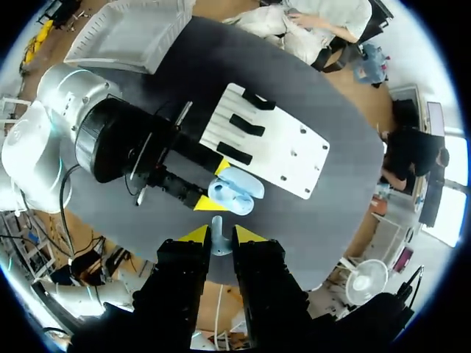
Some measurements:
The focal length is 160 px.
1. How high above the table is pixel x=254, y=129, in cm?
3.4
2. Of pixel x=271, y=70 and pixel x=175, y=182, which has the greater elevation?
pixel x=175, y=182
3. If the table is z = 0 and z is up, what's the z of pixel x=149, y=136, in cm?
17.2
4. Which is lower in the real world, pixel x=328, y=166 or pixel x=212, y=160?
pixel x=328, y=166
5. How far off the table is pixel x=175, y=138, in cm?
16.9
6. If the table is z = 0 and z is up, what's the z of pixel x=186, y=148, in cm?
16.3
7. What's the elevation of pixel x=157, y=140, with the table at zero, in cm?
16.9
